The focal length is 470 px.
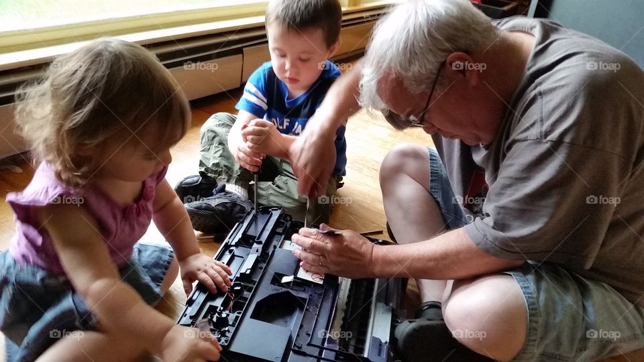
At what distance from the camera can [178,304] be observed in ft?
3.26

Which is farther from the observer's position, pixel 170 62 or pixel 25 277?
pixel 170 62

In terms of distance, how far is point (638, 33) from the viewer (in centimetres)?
180

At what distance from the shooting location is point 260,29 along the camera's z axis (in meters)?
1.96

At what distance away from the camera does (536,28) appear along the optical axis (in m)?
0.79

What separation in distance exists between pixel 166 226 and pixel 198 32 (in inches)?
40.0

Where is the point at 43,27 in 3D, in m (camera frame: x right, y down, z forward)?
(-0.85, -0.47, 1.44)

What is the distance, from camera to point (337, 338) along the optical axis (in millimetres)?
781

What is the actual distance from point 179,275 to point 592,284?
2.75ft

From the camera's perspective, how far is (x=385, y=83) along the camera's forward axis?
0.78 meters

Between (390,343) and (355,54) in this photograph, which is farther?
(355,54)

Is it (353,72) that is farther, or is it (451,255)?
(353,72)

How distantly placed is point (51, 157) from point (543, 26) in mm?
807

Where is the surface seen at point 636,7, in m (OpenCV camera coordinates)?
(1.22, -0.67, 1.80)

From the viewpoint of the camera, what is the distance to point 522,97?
73 centimetres

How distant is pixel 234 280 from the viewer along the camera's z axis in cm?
86

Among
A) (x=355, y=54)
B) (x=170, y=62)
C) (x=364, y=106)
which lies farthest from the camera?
(x=355, y=54)

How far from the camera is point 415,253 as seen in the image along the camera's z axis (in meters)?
0.84

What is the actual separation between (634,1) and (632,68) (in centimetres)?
145

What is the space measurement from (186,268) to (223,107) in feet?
3.40

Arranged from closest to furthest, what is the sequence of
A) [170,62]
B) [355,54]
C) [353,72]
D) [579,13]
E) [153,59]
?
[153,59] < [353,72] < [170,62] < [579,13] < [355,54]

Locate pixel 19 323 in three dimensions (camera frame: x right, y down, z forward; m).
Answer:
(-0.49, 0.23, 0.75)

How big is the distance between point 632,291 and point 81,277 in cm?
88
